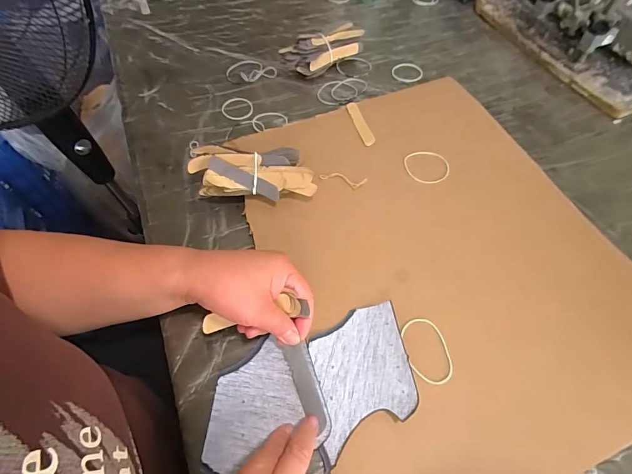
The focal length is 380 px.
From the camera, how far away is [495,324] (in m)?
0.377

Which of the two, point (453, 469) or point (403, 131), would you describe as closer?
point (453, 469)

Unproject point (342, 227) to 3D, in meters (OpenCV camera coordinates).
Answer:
(0.031, -0.011, 0.446)

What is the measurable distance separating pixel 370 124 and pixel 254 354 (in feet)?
1.137

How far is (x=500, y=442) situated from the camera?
32.0 cm

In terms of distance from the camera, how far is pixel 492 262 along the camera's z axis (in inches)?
16.10

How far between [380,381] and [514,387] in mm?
122

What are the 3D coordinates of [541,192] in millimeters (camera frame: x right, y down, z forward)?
(271, -54, 459)

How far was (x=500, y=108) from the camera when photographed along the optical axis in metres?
0.563

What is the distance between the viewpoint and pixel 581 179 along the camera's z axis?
0.484 metres

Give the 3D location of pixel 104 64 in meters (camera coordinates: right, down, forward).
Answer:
(-0.679, -0.556, 1.229)

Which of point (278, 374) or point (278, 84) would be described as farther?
point (278, 84)

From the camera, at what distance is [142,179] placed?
1.592ft

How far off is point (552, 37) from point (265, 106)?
481mm

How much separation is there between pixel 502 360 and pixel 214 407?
0.269 m

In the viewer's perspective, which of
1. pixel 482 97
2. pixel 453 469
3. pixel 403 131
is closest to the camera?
pixel 453 469

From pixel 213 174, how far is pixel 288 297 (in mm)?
181

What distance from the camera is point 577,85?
1.884 ft

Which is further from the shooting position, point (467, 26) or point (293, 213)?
point (467, 26)

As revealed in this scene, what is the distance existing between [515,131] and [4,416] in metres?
0.609

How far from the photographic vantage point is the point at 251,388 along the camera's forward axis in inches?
13.75

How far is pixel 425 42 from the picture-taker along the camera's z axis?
0.657m

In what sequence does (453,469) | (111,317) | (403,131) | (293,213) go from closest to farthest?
(453,469)
(111,317)
(293,213)
(403,131)
